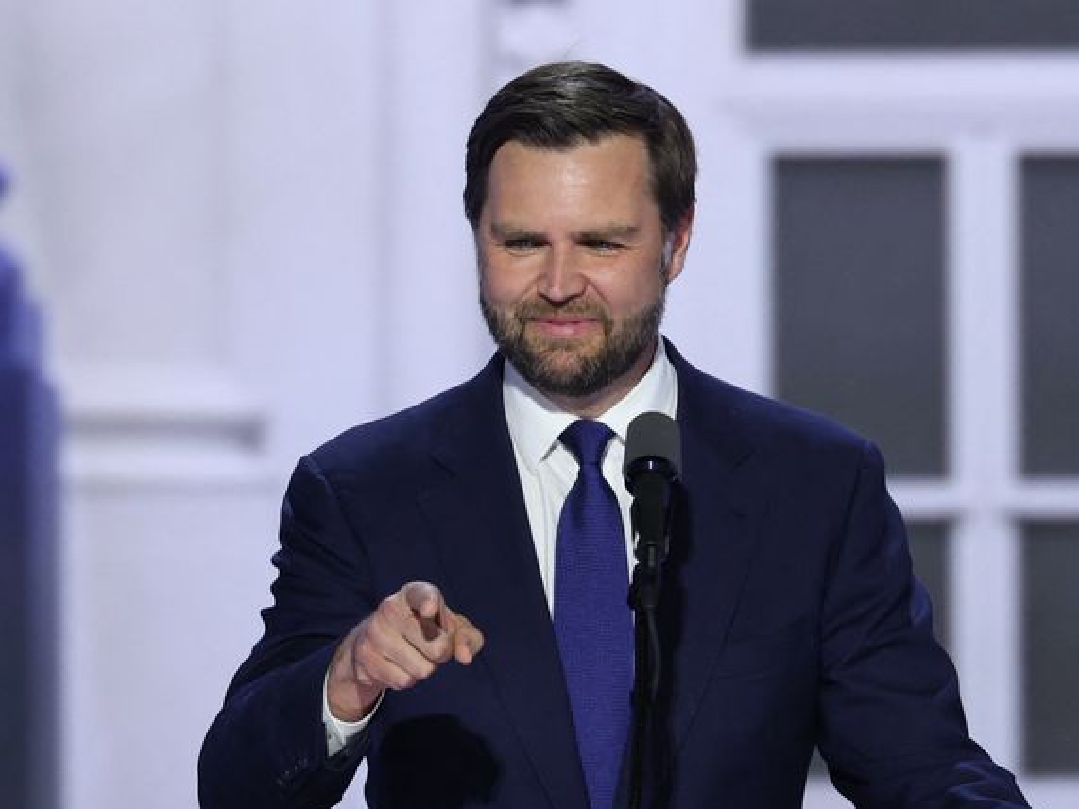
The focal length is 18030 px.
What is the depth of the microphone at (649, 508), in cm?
1315.8
